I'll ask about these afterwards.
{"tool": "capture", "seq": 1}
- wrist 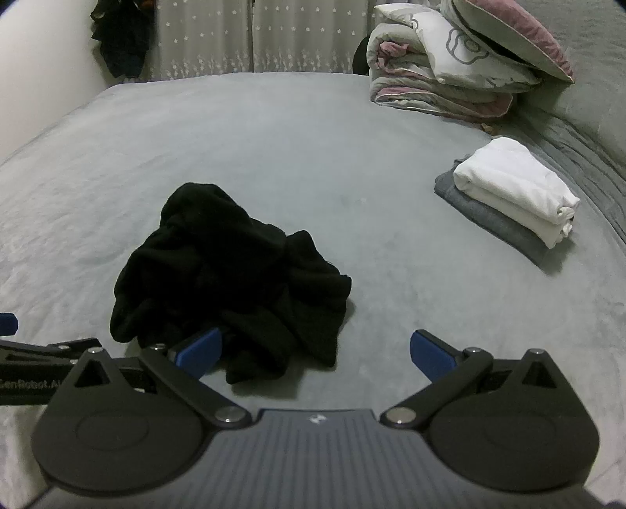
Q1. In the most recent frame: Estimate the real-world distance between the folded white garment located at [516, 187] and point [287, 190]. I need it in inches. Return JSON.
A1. {"answer_in": 11.5}

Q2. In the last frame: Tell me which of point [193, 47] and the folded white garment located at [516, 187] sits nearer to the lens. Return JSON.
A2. {"answer": "folded white garment located at [516, 187]"}

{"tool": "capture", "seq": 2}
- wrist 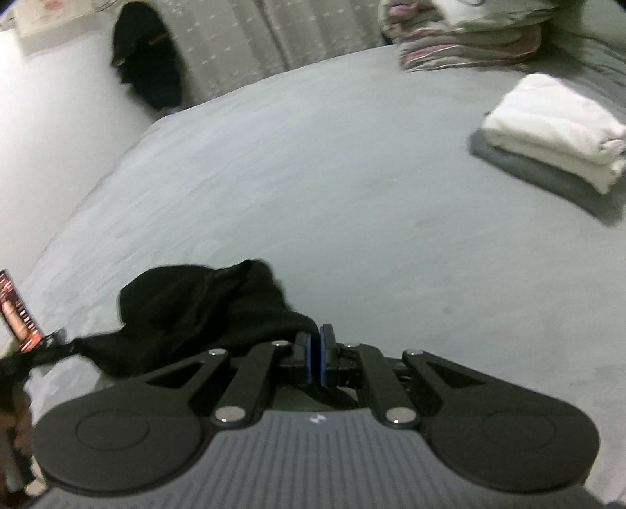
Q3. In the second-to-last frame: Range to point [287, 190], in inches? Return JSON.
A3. {"answer_in": 14.6}

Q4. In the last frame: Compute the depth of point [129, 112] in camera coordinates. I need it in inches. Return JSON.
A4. {"answer_in": 75.9}

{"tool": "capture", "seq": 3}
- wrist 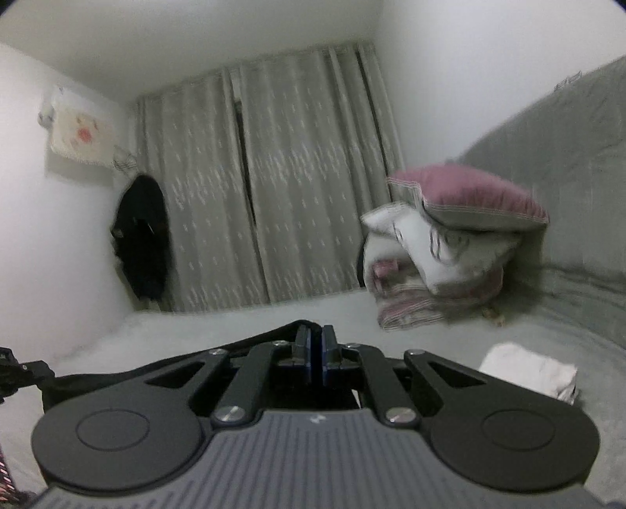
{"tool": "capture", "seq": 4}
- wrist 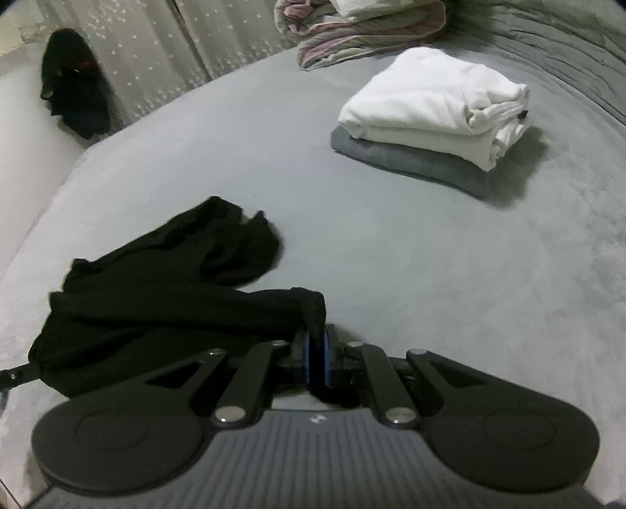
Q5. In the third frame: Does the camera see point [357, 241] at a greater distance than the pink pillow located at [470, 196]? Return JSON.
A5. {"answer": true}

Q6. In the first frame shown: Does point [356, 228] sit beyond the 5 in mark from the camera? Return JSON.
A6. {"answer": true}

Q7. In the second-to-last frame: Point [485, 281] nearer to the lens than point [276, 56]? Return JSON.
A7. {"answer": true}

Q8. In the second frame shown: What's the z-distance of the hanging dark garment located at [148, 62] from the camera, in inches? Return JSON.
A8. {"answer_in": 68.1}

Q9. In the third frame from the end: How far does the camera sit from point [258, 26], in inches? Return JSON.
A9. {"answer_in": 69.9}

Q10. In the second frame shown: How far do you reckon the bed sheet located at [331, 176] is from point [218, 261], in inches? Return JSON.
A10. {"answer_in": 7.7}

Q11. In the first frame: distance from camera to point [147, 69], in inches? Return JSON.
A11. {"answer_in": 73.8}

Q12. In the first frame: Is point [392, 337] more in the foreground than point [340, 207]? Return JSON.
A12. {"answer": true}

